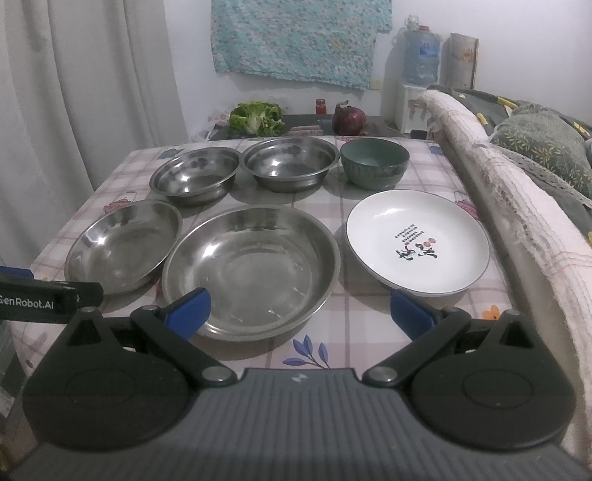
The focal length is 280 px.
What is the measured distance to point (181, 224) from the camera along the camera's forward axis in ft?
1.151

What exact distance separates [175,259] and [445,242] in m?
0.339

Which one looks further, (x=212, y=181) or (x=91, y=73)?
(x=91, y=73)

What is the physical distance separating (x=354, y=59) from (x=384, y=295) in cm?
202.8

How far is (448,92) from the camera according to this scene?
0.712 m

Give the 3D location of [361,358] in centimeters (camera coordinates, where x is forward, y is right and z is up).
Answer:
(24.2, 6.0, -11.0)

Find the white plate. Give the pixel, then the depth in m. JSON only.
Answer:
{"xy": [418, 244], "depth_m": 0.335}

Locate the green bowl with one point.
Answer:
(375, 163)

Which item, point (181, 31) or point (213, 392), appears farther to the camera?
point (181, 31)

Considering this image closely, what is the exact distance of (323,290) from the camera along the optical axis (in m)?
0.274

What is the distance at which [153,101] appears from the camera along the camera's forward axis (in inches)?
61.07

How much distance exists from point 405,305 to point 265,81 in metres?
2.258

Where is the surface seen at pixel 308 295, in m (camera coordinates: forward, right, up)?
(0.299, 0.013, -0.059)

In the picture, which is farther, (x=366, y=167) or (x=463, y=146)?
(x=463, y=146)

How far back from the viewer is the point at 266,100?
2.054 meters

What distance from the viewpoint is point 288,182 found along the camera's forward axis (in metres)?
0.421

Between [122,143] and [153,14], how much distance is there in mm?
859

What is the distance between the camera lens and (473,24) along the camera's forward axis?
126.8cm

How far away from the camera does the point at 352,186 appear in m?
0.457
